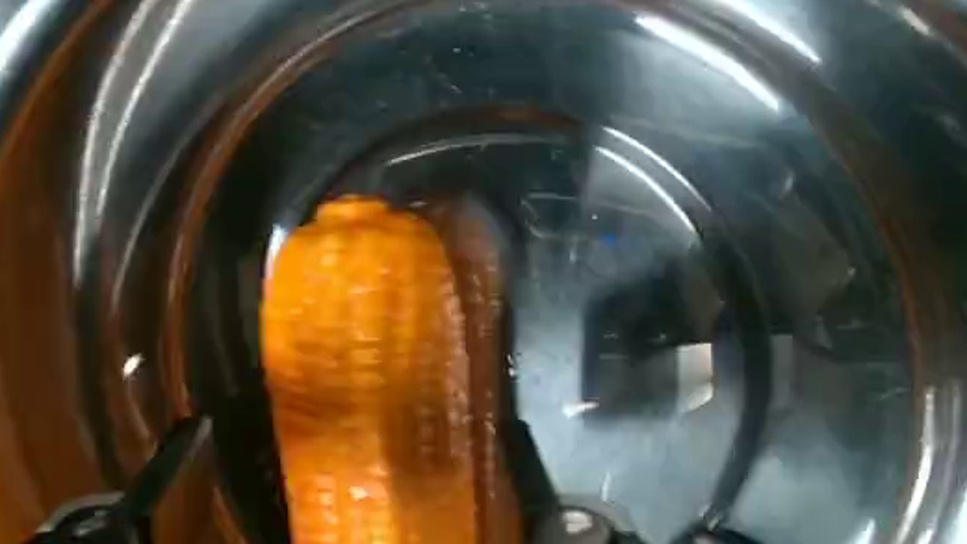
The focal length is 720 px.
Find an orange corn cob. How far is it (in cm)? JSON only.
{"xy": [364, 355], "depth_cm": 14.1}
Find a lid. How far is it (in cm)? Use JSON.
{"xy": [628, 2], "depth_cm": 17.5}
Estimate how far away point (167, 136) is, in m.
0.189
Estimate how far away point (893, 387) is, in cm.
17.4
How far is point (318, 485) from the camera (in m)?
0.143
